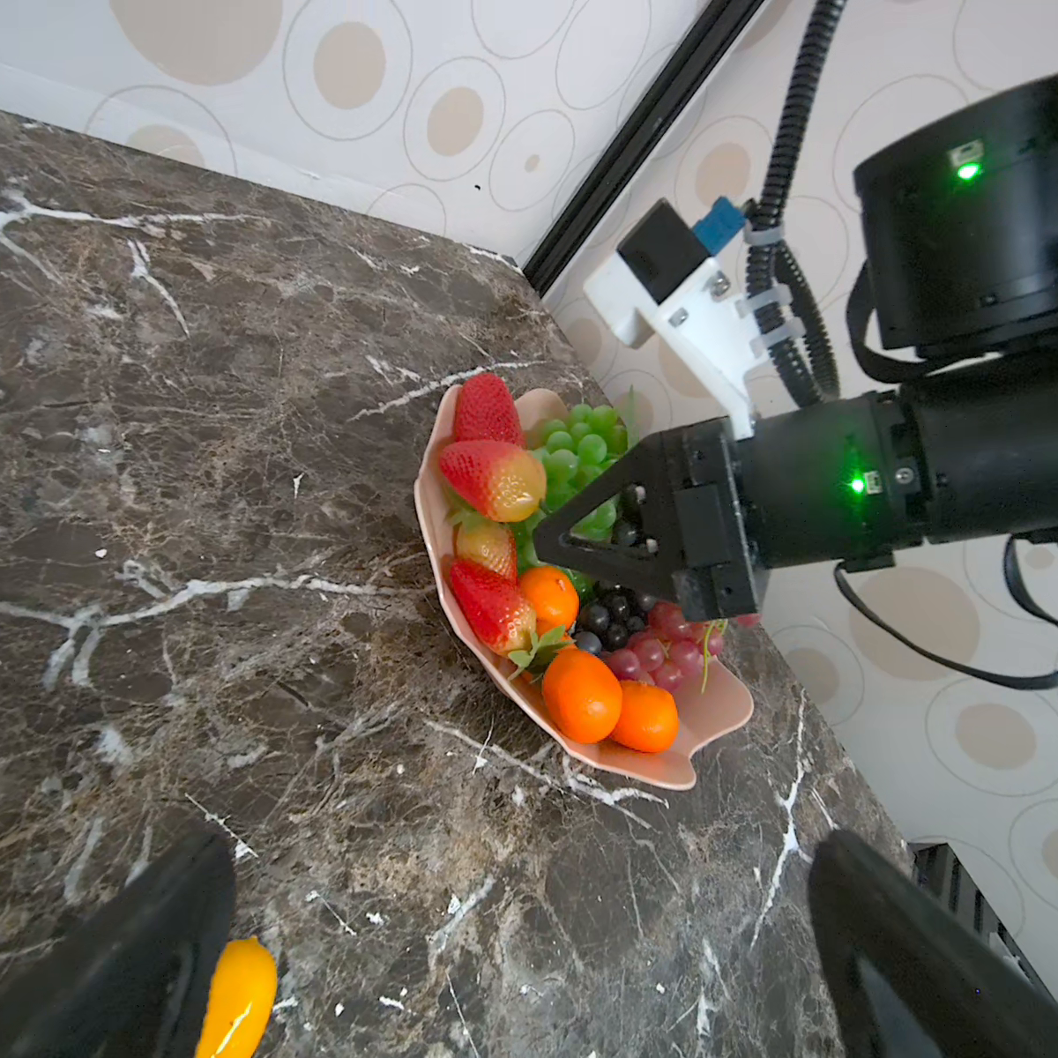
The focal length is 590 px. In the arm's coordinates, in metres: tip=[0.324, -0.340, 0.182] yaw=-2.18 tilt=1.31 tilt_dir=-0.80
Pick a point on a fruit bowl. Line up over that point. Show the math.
Fruit bowl: pixel (723, 708)
Spot straight below the gripper: (222, 1013)
Gap right in the image ≈ 0.230 m
Gap up in the image ≈ 0.149 m
Image right, in the arm's axes = (cos(yaw), sin(yaw)) = (cos(-2.18), sin(-2.18)) = (-0.572, -0.820)
Image up, in the arm's axes = (-sin(yaw), cos(yaw)) = (0.820, -0.572)
Move = gap right × image right + gap up × image up = 0.230 × (-0.572, -0.820) + 0.149 × (0.820, -0.572) = (-0.009, -0.274) m
Target = tip + move = (0.324, -0.340) + (-0.009, -0.274) = (0.315, -0.614) m
Distance to move = √((-0.009)² + (-0.274)²) = 0.274 m
Already lined up (within 0.02 m)? 0.274 ≥ 0.02, so no
